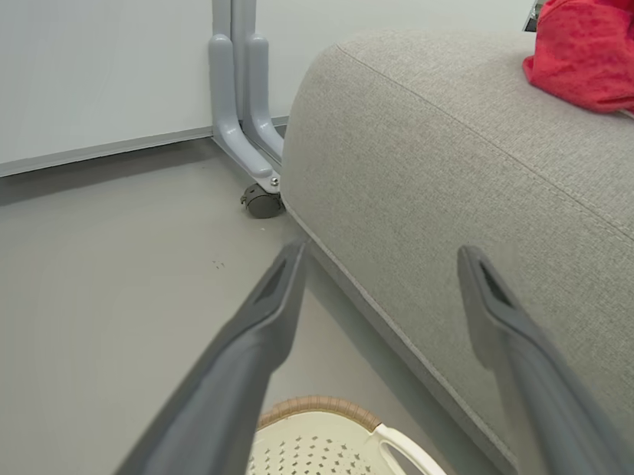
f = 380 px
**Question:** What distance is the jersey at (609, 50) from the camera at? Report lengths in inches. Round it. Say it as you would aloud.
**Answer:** ten inches

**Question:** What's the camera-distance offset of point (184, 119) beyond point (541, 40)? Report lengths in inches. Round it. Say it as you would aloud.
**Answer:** fourteen inches

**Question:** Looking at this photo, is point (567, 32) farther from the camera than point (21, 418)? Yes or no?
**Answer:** no

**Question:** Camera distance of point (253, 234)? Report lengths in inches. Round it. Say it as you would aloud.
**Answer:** twenty-five inches

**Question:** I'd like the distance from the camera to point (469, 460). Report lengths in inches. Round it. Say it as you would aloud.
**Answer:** sixteen inches

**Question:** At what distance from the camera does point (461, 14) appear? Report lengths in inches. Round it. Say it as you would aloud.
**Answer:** thirty-six inches

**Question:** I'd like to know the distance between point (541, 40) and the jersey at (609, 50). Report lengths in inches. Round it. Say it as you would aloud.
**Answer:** two inches

